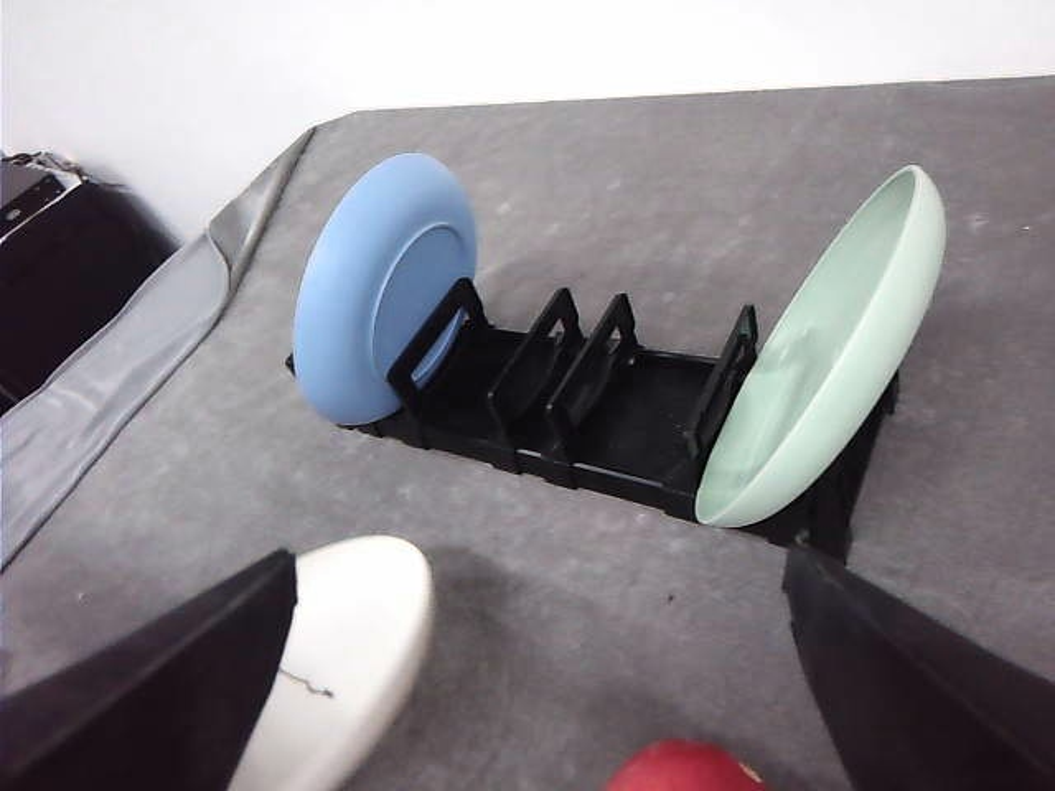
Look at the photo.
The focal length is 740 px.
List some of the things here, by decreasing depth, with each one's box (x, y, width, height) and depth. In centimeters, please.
black dish rack: [345, 278, 553, 284], 51.9 cm
blue plate: [293, 153, 183, 272], 46.9 cm
light green plate: [696, 166, 249, 361], 39.2 cm

